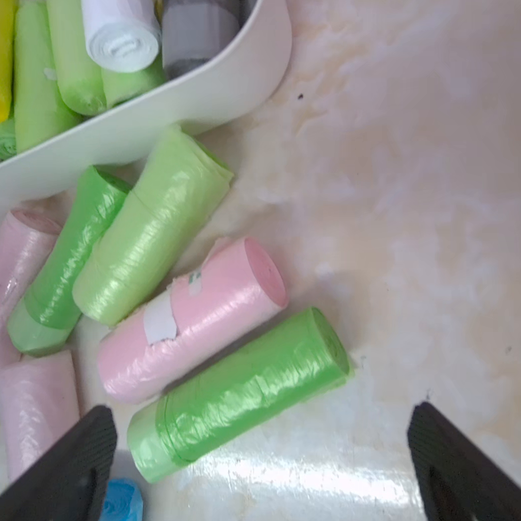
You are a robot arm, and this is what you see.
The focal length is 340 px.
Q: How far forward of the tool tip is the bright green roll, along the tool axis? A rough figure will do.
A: ~8 cm
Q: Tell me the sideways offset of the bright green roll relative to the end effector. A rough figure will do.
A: left by 1 cm
